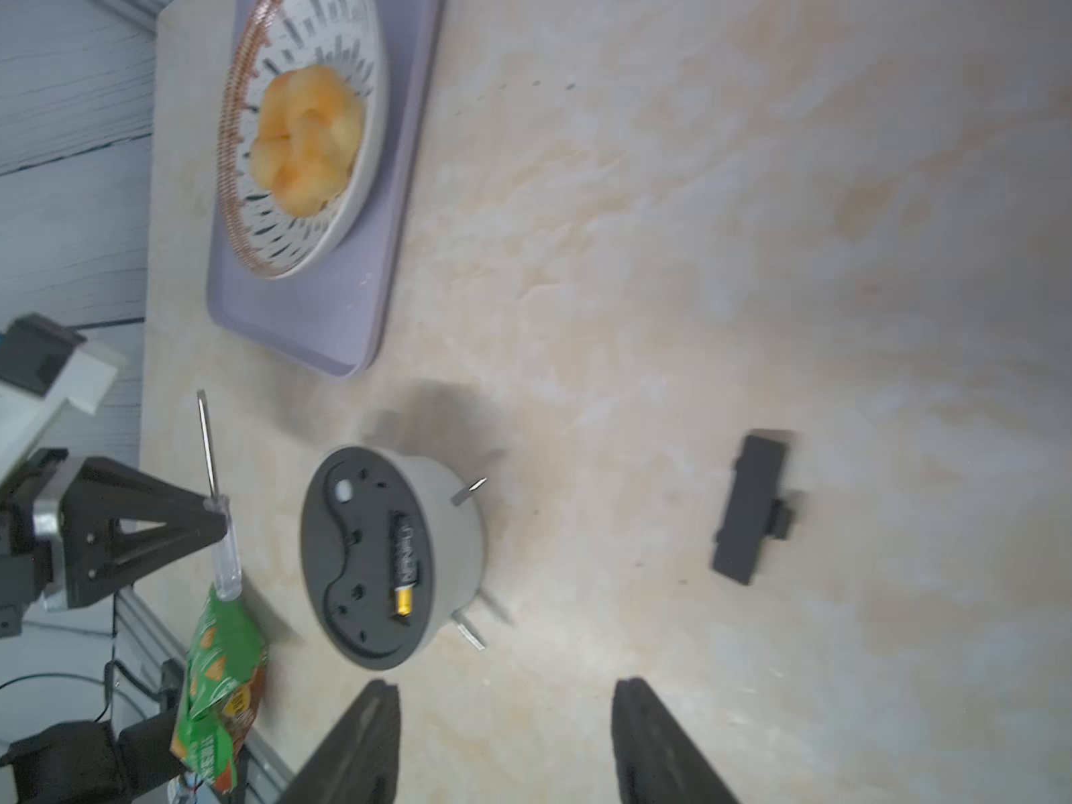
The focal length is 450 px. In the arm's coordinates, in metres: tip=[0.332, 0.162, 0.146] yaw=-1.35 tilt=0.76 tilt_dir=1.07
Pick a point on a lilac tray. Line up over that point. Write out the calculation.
Lilac tray: at (312, 314)
Going straight down, the gripper lands at: (682, 552)
Offset right in the picture ≈ -0.285 m
Offset up in the picture ≈ 0.138 m
Picture right, in the arm's axes = (cos(yaw), sin(yaw)) = (cos(-1.35), sin(-1.35)) = (0.219, -0.976)
Picture up, in the arm's axes = (-sin(yaw), cos(yaw)) = (0.976, 0.219)
Move = offset right × picture right + offset up × picture up = -0.285 × (0.219, -0.976) + 0.138 × (0.976, 0.219) = (0.072, 0.308) m
New position = tip + move = (0.332, 0.162) + (0.072, 0.308) = (0.404, 0.470) m
Distance to move = √(0.072² + 0.308²) = 0.316 m
Lined up to begin with (within 0.02 m)? 0.316 ≥ 0.02, so no
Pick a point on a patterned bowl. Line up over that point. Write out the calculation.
Patterned bowl: at (294, 31)
Going straight down, the gripper lands at: (682, 552)
Offset right in the picture ≈ -0.265 m
Offset up in the picture ≈ 0.324 m
Picture right, in the arm's axes = (cos(yaw), sin(yaw)) = (cos(-1.35), sin(-1.35)) = (0.219, -0.976)
Picture up, in the arm's axes = (-sin(yaw), cos(yaw)) = (0.976, 0.219)
Move = offset right × picture right + offset up × picture up = -0.265 × (0.219, -0.976) + 0.324 × (0.976, 0.219) = (0.258, 0.330) m
New position = tip + move = (0.332, 0.162) + (0.258, 0.330) = (0.590, 0.492) m
Distance to move = √(0.258² + 0.330²) = 0.419 m
Lined up to begin with (within 0.02 m)? 0.419 ≥ 0.02, so no
